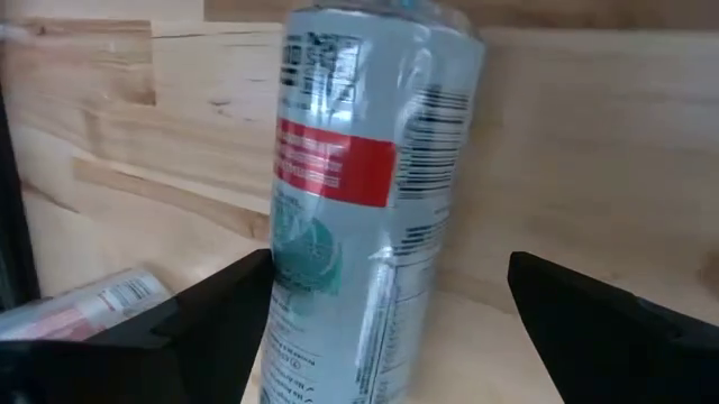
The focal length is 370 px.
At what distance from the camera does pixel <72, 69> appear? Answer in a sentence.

Measured from the camera, pixel <72, 69> is 22.7 cm away.

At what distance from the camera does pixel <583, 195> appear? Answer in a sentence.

Measured from the camera, pixel <583, 195> is 11.7 cm away.

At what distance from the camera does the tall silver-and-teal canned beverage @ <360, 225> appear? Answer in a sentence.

Measured from the camera, the tall silver-and-teal canned beverage @ <360, 225> is 9.4 cm away.

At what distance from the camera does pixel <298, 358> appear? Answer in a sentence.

Measured from the camera, pixel <298, 358> is 10.7 cm away.

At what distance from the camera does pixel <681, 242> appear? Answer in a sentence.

Measured from the camera, pixel <681, 242> is 10.8 cm away.

